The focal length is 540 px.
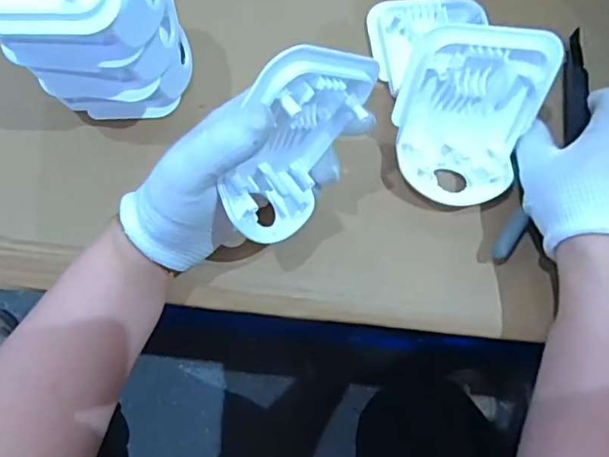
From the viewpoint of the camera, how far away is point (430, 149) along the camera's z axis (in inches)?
15.40

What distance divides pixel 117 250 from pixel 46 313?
62 millimetres

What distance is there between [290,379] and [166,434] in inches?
8.22

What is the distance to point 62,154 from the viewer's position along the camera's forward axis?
35.4 cm

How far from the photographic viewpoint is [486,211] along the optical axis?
0.403m

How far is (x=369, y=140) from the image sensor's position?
1.307 feet

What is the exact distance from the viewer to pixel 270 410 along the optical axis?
0.826m

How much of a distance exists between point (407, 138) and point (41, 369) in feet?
0.908

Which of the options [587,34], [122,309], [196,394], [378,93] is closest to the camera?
[122,309]

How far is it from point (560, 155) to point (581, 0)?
17.0cm

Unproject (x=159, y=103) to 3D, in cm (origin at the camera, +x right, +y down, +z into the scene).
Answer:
(-10.6, -9.0, 37.8)

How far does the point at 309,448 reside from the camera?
82.9 cm

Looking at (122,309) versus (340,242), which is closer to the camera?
(122,309)

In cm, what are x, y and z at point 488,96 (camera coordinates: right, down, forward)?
(11.2, -8.3, 37.8)

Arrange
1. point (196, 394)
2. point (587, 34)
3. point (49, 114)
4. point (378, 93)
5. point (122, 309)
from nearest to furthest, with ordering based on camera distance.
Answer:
point (122, 309) < point (49, 114) < point (378, 93) < point (587, 34) < point (196, 394)

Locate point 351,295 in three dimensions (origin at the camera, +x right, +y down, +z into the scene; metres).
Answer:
(0.028, 0.045, 0.373)

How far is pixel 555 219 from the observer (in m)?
0.350

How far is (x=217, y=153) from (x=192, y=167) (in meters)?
0.016

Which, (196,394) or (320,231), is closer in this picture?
(320,231)

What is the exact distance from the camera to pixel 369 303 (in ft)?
1.224

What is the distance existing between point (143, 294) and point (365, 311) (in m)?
0.148

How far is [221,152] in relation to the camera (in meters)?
0.256

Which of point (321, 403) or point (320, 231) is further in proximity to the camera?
point (321, 403)
